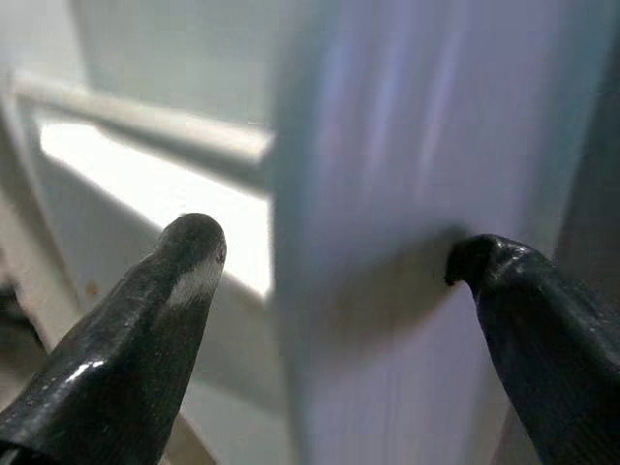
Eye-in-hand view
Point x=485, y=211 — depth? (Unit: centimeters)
Depth: 10.3 centimeters.

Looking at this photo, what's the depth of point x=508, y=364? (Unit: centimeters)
I'd say 7.8 centimeters.

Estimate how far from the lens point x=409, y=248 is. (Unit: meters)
Roughly 0.097 meters.

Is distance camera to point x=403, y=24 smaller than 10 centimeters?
Yes.

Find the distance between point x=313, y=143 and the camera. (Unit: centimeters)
8.1 centimeters, roughly.

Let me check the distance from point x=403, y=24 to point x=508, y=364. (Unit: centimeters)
Roughly 7.0 centimeters.

